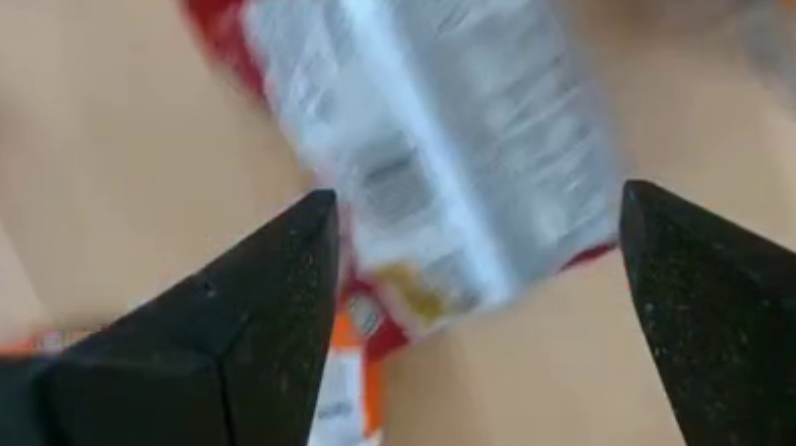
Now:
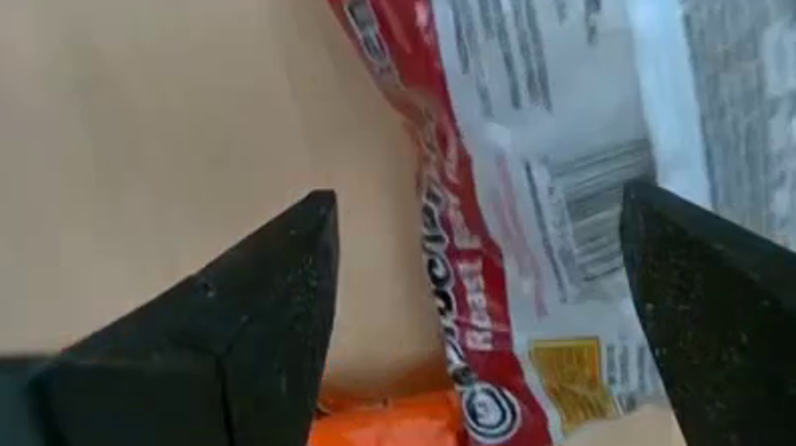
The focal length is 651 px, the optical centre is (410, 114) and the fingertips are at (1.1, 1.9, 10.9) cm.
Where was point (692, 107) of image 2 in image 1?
[431, 107]
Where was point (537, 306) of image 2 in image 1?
[371, 241]
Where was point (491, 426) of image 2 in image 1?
[364, 326]
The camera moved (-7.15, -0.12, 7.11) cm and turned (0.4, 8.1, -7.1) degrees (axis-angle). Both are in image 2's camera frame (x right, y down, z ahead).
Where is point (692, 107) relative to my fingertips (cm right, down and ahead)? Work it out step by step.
Same point in image 1: (431, 107)
Lens distortion: small
Corrected for the turn = (431, 107) rotated by (-0.4, -8.1, 7.1) degrees = (339, 108)
Parallax in x = 339 - 692 = -353 px
Pixels from centre = 339 - 410 = -71 px
Depth = (focal length · move right - pixels from centre · move ahead) / parallax = (651 · (-7.15) - (-71) · 7.11) / (-353) = (-4654.65 - (-504.81)) / (-353) = -4149.84 / (-353) = 11.8 cm
Right of the camera = (x - centre x) · depth / focal length = (692 - 410) · 11.8 / 651 = 5.1 cm
Down from the camera = (y - centre y) · depth / focal length = (107 - 114) · 11.8 / 651 = -0.1 cm
From the fingertips = (right, down, depth) - fingertips = (5.1, -0.1, 11.8) - (1.1, 1.9, 10.9) = (4.0, -2.0, 0.9) cm
If I closed now, would that point be between the fingertips? maybe
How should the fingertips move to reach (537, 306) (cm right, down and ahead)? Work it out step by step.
Same point in image 1: (371, 241)
Lens distortion: small
Corrected for the turn = (371, 241) rotated by (-0.4, -8.1, 7.1) degrees = (261, 237)
Parallax in x = 261 - 537 = -276 px
Pixels from centre = 261 - 410 = -149 px
Depth = (focal length · move right - pixels from centre · move ahead) / parallax = (651 · (-7.15) - (-149) · 7.11) / (-276) = (-4654.65 - (-1059.39)) / (-276) = -3595.26 / (-276) = 13.0 cm
Right of the camera = (x - centre x) · depth / focal length = (537 - 410) · 13.0 / 651 = 2.5 cm
Down from the camera = (y - centre y) · depth / focal length = (306 - 114) · 13.0 / 651 = 3.8 cm
From the fingertips = (right, down, depth) - fingertips = (2.5, 3.8, 13.0) - (1.1, 1.9, 10.9) = (1.4, 1.9, 2.1) cm
If I closed now, would that point be between the fingertips? no
